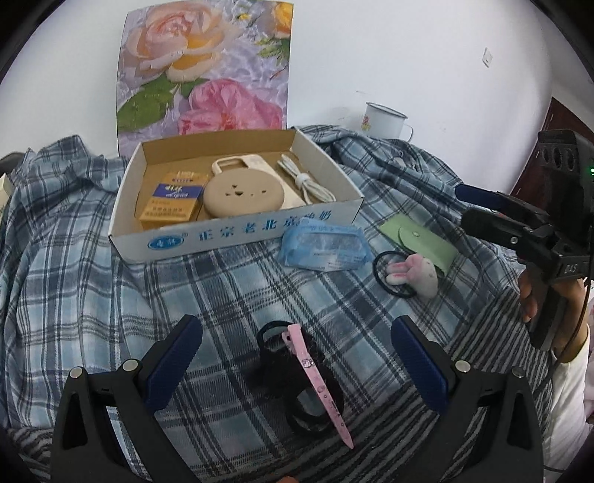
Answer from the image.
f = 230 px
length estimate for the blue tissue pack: 8.2 centimeters
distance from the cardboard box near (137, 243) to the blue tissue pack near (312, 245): 14.4 centimeters
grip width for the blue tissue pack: 4.1 centimeters
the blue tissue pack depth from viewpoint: 18.2 centimeters
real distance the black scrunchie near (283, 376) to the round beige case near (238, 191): 16.9 centimeters
